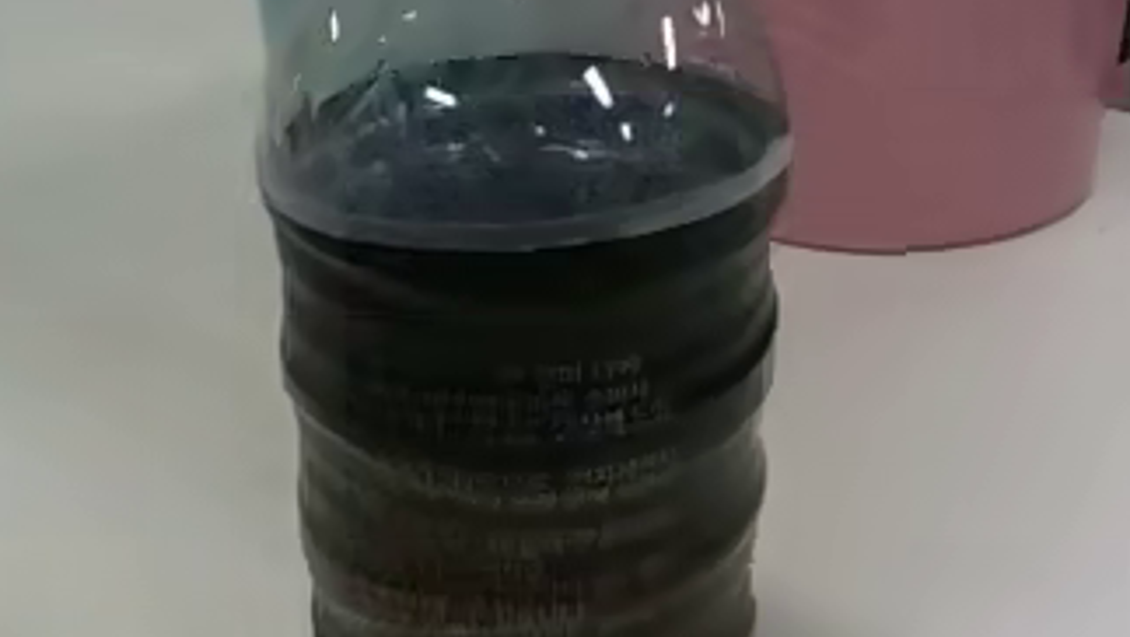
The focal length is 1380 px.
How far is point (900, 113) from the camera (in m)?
0.382
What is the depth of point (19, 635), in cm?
28.5
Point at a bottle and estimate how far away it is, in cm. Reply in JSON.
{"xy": [519, 316], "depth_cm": 15.8}
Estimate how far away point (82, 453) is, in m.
0.342
